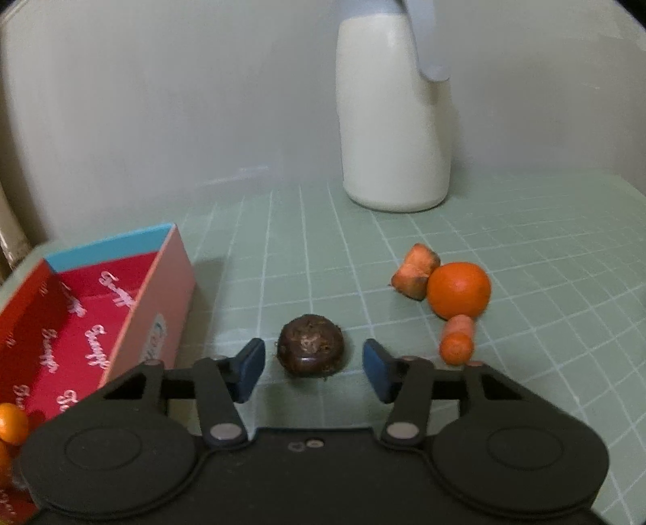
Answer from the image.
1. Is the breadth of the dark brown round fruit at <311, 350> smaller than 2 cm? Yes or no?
no
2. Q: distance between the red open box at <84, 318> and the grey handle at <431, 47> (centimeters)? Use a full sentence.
The distance separating the red open box at <84, 318> and the grey handle at <431, 47> is roughly 37.6 cm.
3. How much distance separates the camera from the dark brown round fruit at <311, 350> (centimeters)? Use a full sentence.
The dark brown round fruit at <311, 350> has a depth from the camera of 15.1 cm.
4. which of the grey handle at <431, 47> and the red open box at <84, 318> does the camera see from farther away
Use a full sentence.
Comparing the grey handle at <431, 47> with the red open box at <84, 318>, the object at greater depth is the red open box.
